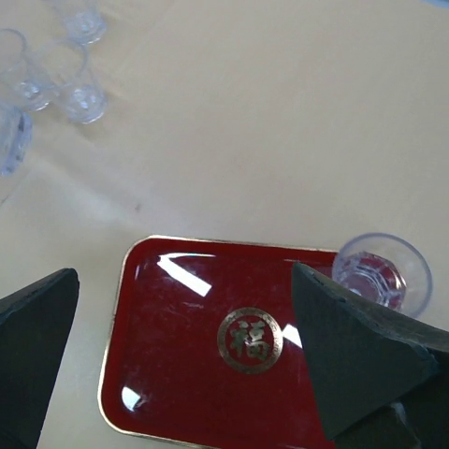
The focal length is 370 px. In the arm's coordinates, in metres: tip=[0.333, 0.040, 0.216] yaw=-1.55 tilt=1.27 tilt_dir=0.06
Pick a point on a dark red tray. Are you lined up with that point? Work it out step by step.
Dark red tray: pixel (206, 367)
Where the gripper would land, going straight down: (223, 330)
Error right in the image ≈ -0.016 m
Error up in the image ≈ -0.031 m
Image right, in the arm's axes = (cos(yaw), sin(yaw)) = (cos(-1.55), sin(-1.55)) = (0.021, -1.000)
Image up, in the arm's axes = (-sin(yaw), cos(yaw)) = (1.000, 0.021)
Move = error right × image right + error up × image up = -0.016 × (0.021, -1.000) + (-0.031) × (1.000, 0.021) = (-0.031, 0.015) m
Target = tip + move = (0.333, 0.040) + (-0.031, 0.015) = (0.302, 0.055) m
Distance to move = √((-0.031)² + 0.015²) = 0.034 m
Lined up (within 0.02 m)? 0.034 ≥ 0.02, so no
